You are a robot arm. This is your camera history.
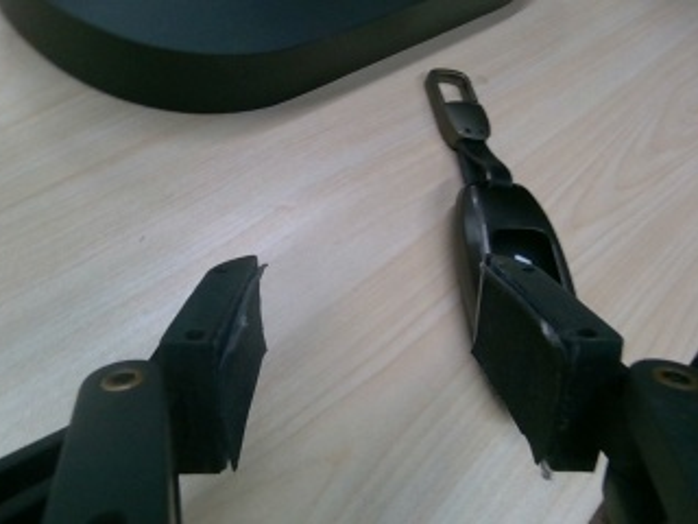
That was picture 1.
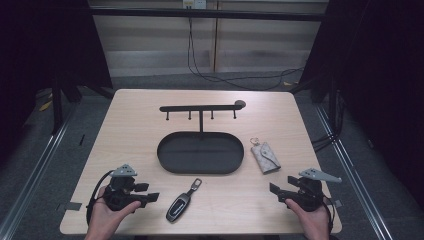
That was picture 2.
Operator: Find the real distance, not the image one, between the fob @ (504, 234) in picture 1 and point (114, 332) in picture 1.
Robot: 13.4 centimetres
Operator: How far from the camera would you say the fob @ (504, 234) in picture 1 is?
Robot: 17.3 centimetres
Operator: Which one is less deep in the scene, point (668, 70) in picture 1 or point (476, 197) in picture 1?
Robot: point (476, 197) in picture 1
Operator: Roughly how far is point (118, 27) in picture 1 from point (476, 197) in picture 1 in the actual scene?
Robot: 13.4 centimetres
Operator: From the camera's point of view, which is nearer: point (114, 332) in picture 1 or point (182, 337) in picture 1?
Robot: point (182, 337) in picture 1
